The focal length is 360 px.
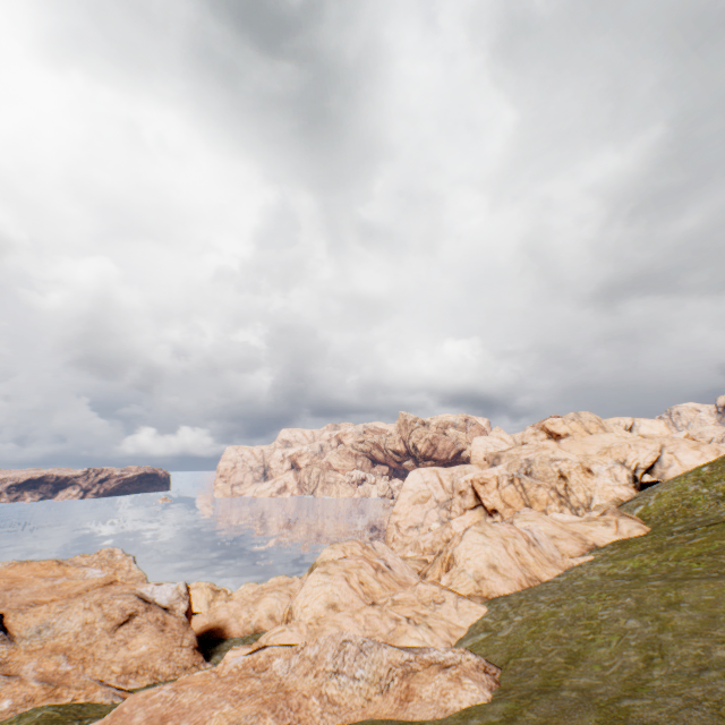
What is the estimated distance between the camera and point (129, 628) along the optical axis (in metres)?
27.5

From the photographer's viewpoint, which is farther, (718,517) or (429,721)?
(718,517)

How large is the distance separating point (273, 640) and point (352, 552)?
35.5m

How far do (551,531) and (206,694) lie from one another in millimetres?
44393

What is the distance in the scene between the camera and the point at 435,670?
16.2 meters

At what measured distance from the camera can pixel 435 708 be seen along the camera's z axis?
14.0 m

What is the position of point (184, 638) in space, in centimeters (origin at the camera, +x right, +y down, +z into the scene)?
(-1374, 2125, 2792)

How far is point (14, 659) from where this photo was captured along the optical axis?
2256cm

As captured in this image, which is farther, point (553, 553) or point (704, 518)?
point (704, 518)

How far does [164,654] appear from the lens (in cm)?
2627

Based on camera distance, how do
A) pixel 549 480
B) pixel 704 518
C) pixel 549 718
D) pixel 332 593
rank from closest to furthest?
pixel 549 718
pixel 332 593
pixel 704 518
pixel 549 480

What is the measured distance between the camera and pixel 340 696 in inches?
612

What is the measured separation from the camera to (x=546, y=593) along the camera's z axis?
1067 inches

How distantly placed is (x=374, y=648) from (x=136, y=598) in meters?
23.7

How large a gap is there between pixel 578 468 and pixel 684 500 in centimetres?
1926

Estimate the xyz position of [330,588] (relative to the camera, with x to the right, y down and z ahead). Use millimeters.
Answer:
(-2696, 18869, 30266)

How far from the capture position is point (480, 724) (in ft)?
40.3

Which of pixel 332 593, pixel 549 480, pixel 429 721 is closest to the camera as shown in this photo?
pixel 429 721

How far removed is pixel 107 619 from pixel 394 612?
72.8ft

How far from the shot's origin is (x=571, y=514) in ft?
220

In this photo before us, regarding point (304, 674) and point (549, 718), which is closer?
point (549, 718)

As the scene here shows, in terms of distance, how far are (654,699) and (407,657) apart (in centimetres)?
950

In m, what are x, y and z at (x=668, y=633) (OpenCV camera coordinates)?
(13.72, 12.15, 16.23)
